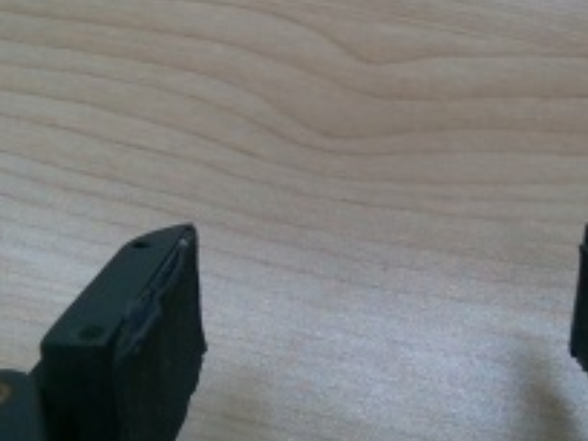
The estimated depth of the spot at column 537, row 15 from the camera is 6.3 in.
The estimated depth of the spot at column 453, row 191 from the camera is 5.4 in.
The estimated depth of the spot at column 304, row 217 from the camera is 5.4 in.
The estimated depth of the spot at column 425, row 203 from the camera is 5.3 in.
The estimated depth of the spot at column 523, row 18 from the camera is 6.3 in.
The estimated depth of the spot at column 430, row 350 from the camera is 4.7 in.
